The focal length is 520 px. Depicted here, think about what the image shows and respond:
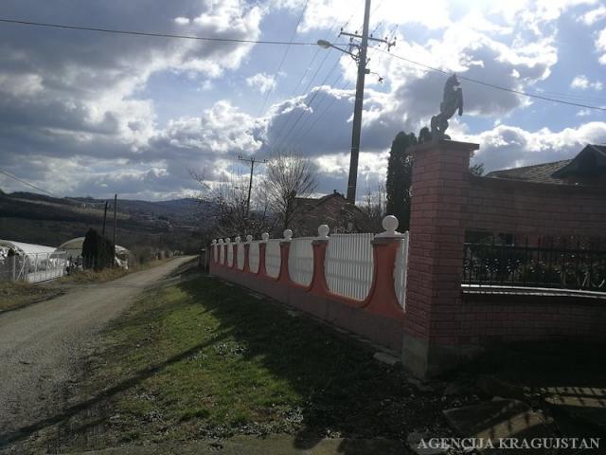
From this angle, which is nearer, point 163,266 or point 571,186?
point 571,186

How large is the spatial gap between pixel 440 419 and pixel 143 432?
2.92 m

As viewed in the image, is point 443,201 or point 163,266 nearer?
point 443,201

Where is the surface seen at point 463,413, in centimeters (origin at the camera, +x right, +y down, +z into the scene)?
(133, 154, 433)

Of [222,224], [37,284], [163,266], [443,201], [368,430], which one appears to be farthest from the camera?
[163,266]

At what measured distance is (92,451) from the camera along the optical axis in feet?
14.8

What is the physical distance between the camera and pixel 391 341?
6.46 m

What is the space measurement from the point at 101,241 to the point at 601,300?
161 ft

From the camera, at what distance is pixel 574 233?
5824mm

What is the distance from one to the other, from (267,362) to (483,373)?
117 inches

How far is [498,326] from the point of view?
17.6ft

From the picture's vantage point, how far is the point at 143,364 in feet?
27.7

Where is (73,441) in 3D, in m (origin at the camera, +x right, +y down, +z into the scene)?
(-2.33, 2.16, 5.29)

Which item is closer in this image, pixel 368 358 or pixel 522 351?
pixel 522 351

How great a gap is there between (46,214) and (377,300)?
80.7m

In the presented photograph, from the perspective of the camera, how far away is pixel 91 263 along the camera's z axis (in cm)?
4625

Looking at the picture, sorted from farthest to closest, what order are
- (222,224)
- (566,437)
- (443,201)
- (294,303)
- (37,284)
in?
(222,224), (37,284), (294,303), (443,201), (566,437)

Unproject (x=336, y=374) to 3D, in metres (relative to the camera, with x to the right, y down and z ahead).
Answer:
(0.38, 1.66, 5.87)

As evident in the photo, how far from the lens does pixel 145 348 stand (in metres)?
9.93

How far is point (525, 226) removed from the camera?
5723mm

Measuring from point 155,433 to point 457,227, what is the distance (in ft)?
12.0

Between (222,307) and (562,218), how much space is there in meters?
9.14

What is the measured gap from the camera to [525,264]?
5.92 metres
